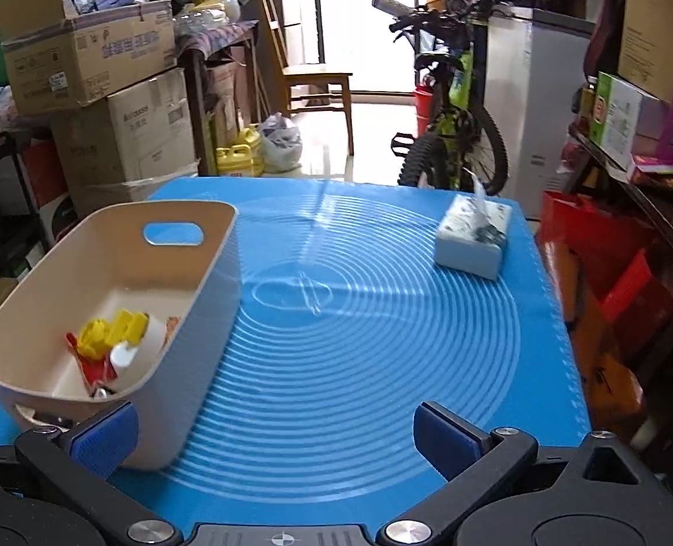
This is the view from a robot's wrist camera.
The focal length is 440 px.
### Is the separation between the surface at 158,337 and the camera under 30 inches? (yes/no)
Yes.

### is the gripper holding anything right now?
no, the jaws are open and there's nothing between them.

### Please identify which of the surface at 498,18 and the tissue pack at 470,236 is nearest the camera. Reply in plain English.
The tissue pack at 470,236, I think.

### Tell me the distance from the camera to the surface at 404,280. Roughly is fine. Reply in plain English.
It's 21 inches away.

### Find the real distance, not the image one, between the surface at 325,184 and the tissue pack at 470,236. Roughly is fine. Reply in plain English.
Close to 13 inches.

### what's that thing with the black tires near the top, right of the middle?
it's a bicycle with some bright yellow-green parts.

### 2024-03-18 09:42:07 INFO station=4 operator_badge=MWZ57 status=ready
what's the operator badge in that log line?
MWZ57

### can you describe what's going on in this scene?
a gripper is reaching over a table with a shiny blue cover marked with ring patterns, in a cluttered room. there are a couple of containers on the table, and cardboard boxes are stacked off to the left. further back there's a wooden chair and bright light coming in from behind.

